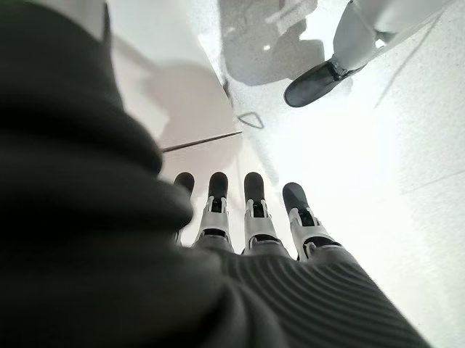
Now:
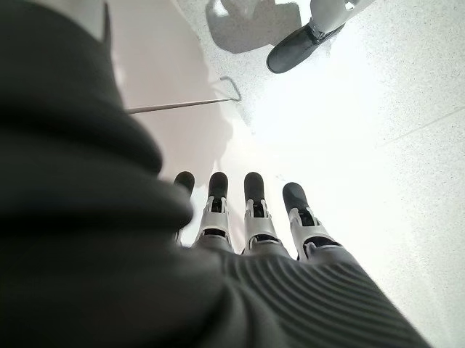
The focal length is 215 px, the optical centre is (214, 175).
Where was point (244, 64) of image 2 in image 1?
[260, 96]
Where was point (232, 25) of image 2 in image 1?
[249, 58]
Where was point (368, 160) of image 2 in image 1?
[394, 206]
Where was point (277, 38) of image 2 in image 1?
[296, 72]
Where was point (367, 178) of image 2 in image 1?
[393, 226]
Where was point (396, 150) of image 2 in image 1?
[426, 197]
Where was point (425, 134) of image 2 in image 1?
[459, 182]
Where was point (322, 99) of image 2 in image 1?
[343, 137]
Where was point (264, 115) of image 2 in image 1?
[279, 149]
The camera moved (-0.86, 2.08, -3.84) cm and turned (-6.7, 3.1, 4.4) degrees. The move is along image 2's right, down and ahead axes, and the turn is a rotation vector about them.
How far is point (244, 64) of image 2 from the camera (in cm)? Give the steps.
In image 1: (260, 96)
Lens distortion: small
Without the rotation = (260, 96) rotated by (6.7, -3.1, -4.4) degrees = (243, 64)
Disparity in x = 243 − 244 = -1 px, too small to triangulate
Depth ≈ 55.5 cm
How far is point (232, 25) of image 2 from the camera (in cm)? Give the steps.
In image 1: (249, 58)
Lens distortion: small
Without the rotation = (249, 58) rotated by (6.7, -3.1, -4.4) degrees = (229, 22)
Disparity in x = 229 − 232 = -3 px, too small to triangulate
Depth ≈ 53.0 cm
